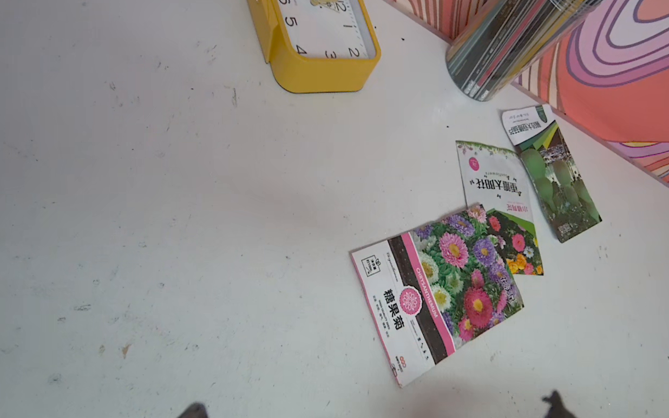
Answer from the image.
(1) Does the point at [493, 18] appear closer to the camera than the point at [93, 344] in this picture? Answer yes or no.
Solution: No
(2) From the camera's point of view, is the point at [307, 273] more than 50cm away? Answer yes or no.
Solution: No
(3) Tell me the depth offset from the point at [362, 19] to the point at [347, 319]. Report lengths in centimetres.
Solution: -6.3cm
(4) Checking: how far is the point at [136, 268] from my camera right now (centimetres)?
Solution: 25.7cm
